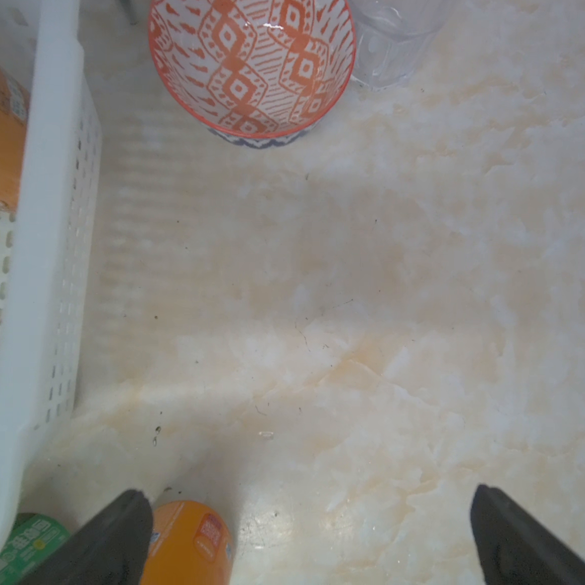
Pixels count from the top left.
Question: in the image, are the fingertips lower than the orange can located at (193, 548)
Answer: no

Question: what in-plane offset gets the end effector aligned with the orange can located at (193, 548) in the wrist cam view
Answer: 6.4 centimeters to the left / 10.1 centimeters down

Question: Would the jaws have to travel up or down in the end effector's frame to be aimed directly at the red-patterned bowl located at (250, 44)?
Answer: up

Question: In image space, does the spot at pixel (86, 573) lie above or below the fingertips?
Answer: below

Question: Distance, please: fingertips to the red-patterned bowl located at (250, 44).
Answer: 25.6 centimeters

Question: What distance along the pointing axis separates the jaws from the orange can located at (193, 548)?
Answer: 4.1 centimeters

